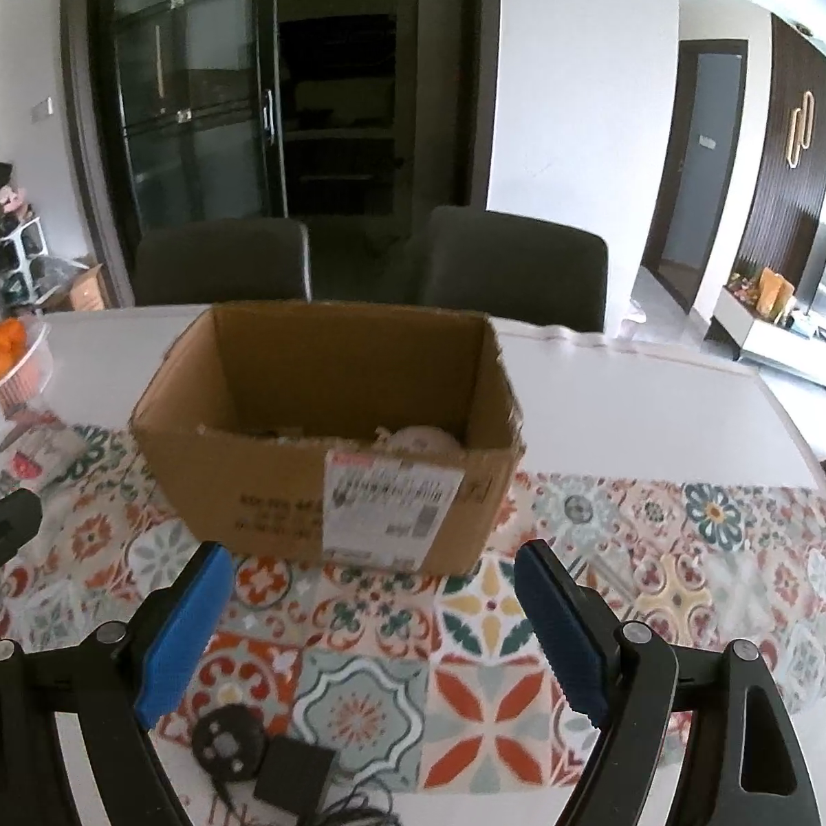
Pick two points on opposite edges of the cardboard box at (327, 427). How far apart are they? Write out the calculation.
Actual size ≈ 20.2 cm
Edge pixels: (314, 561), (339, 304)
Size in the image = sqrt((339 - 314)^2 + (561 - 304)^2) = 258 px
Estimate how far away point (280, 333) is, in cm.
34.5
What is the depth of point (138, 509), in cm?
36.8
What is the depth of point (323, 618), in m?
0.301
